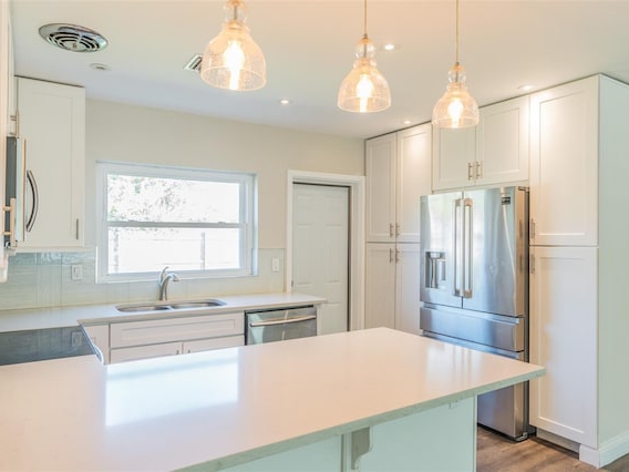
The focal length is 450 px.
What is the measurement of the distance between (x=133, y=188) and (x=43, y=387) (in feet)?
7.79

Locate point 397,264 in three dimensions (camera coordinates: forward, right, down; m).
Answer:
(4.13, 0.76, 0.26)

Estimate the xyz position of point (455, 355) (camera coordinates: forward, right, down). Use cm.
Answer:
(178, 56, 47)

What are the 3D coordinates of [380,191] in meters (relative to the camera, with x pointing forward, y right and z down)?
(4.35, 0.64, -0.44)

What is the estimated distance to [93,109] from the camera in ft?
10.9

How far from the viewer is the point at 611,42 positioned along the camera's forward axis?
2.23 m

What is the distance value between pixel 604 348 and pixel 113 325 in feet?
9.95

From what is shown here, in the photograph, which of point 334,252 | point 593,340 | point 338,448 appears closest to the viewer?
point 338,448

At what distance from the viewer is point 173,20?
2.09 metres

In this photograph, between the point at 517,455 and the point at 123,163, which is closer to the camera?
the point at 517,455

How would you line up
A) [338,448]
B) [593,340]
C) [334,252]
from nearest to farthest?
1. [338,448]
2. [593,340]
3. [334,252]

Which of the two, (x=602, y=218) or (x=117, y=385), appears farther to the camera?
(x=602, y=218)

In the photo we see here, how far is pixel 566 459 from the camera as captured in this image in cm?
277

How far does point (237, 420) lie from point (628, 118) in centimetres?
305

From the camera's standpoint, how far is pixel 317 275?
14.6ft

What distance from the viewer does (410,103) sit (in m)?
3.30

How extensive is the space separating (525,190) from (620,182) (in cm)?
55

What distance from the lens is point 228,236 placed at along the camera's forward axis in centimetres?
399

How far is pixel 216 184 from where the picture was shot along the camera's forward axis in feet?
12.9

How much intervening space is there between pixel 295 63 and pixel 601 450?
294cm

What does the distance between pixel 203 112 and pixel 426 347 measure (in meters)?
2.64

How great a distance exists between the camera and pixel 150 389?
1.37m
